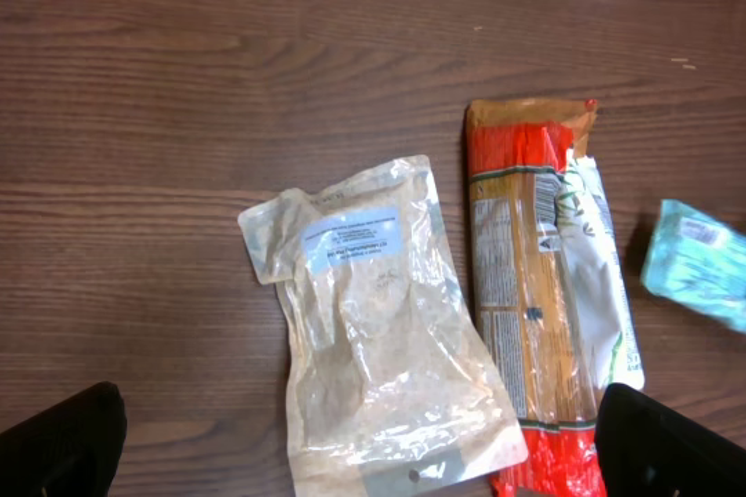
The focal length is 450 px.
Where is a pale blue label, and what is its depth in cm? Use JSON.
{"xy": [348, 236], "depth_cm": 30.8}
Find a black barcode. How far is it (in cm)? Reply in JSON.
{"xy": [546, 180], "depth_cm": 31.3}
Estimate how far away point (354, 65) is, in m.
0.362
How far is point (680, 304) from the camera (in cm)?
39.2
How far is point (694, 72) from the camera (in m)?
0.429
